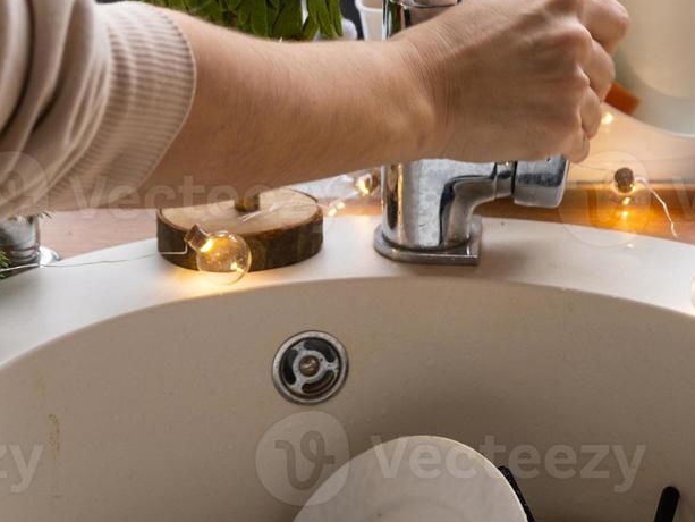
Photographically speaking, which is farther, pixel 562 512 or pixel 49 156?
pixel 562 512

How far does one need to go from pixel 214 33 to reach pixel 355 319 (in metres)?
0.28

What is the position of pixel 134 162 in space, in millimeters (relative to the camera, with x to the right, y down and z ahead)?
(-85, -39, 672)

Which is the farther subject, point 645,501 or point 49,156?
point 645,501

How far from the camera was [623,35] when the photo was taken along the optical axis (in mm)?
940

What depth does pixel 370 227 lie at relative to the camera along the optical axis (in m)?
0.99

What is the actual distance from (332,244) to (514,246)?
4.1 inches

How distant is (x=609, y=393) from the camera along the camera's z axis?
0.93 metres

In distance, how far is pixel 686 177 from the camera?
1026 mm

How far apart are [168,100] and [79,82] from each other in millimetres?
75

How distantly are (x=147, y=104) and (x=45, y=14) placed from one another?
0.29ft

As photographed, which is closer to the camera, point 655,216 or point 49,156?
point 49,156

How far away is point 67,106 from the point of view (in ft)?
1.95

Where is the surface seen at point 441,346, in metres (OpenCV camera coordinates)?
(0.05, 0.05, 0.95)

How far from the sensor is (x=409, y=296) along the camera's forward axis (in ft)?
3.06

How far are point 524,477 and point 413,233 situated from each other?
161 mm

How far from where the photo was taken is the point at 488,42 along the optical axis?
85cm

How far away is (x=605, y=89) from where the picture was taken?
0.92 m

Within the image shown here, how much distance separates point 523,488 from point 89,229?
299mm

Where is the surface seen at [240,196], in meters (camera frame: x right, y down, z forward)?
(-0.05, -0.03, 0.87)

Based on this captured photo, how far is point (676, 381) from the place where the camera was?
2.97ft
